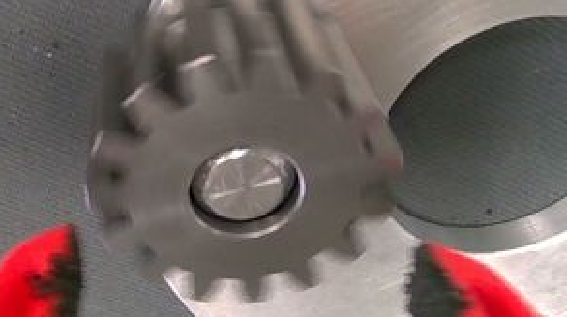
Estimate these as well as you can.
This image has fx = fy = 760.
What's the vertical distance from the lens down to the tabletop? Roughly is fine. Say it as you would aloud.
One hundred thirteen millimetres

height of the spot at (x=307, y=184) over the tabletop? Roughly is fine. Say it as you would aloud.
Thirty-five millimetres

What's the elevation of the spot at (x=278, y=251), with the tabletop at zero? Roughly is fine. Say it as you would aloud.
Thirty-five millimetres

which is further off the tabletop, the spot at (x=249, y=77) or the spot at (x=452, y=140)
The spot at (x=249, y=77)

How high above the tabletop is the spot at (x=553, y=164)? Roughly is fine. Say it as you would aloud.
Zero millimetres

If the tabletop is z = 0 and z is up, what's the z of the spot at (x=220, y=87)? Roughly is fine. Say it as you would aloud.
Thirty-four millimetres

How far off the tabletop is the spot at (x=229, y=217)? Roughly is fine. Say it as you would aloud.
Thirty-three millimetres

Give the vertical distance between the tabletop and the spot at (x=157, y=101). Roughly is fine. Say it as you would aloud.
Thirty-three millimetres

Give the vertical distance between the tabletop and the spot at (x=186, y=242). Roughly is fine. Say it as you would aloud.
Thirty-four millimetres

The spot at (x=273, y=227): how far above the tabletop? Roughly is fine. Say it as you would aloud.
Thirty-four millimetres

